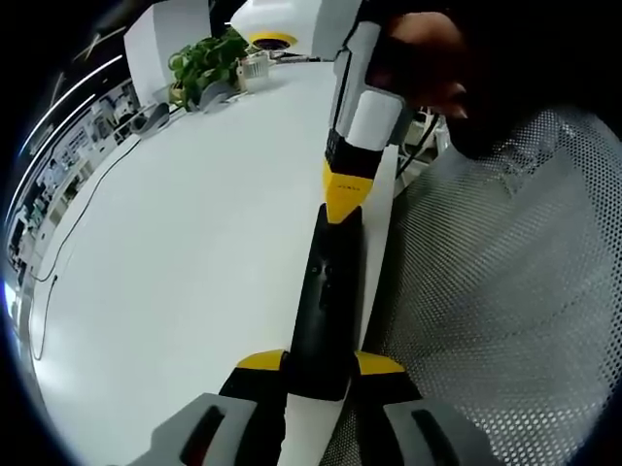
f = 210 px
Given 20 in, is the surface at column 255, row 139 nearer the camera than that? (Y/N)
Y.
Depth of the surface at column 203, row 152 from the viewer in inches? Just the number.
10.8
Give the depth of the surface at column 362, row 81 relative to the camera. Give it in inches. Just the number.
2.5
Say the depth of the surface at column 360, row 263. Give it in inches. Just the number.
6.3
Compute the depth of the surface at column 191, row 363 in camera coordinates. Give it in inches. Just the number.
4.6
